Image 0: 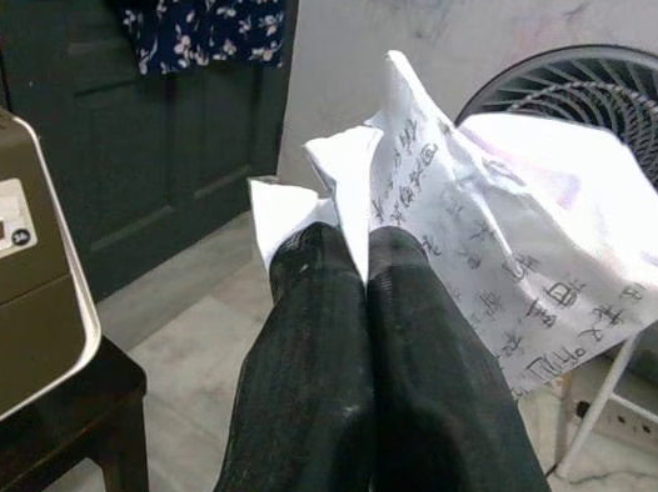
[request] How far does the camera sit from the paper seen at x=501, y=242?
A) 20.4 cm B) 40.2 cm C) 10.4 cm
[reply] C
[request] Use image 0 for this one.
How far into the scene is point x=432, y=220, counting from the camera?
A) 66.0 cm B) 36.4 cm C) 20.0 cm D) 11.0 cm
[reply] D
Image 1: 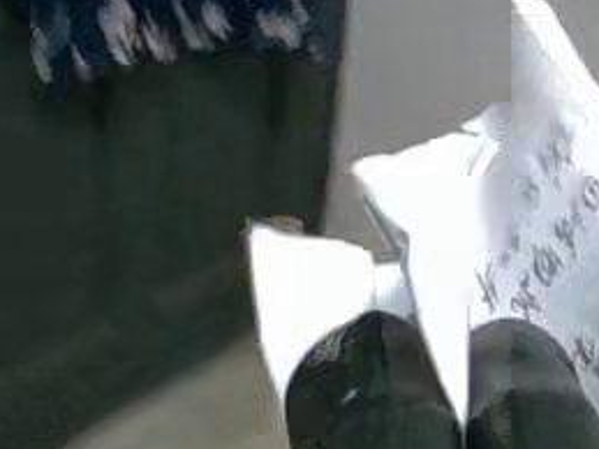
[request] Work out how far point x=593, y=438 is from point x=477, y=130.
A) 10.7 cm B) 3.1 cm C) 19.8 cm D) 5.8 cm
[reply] D
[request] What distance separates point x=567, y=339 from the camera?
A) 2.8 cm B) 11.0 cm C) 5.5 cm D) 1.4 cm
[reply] B
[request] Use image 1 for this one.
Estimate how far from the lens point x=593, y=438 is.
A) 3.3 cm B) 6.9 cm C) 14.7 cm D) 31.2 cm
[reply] B
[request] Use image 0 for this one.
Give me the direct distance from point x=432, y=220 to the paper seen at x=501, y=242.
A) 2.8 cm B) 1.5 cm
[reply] B
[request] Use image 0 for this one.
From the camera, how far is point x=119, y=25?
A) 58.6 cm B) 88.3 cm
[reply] B
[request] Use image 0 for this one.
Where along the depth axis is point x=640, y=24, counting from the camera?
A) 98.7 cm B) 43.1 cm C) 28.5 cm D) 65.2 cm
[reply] A
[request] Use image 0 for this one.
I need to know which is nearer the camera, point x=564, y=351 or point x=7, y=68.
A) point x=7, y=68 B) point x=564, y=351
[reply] B
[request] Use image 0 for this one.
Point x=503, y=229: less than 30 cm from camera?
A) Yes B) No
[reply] A
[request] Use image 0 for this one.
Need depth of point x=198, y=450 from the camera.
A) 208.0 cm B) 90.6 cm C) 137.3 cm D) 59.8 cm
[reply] B
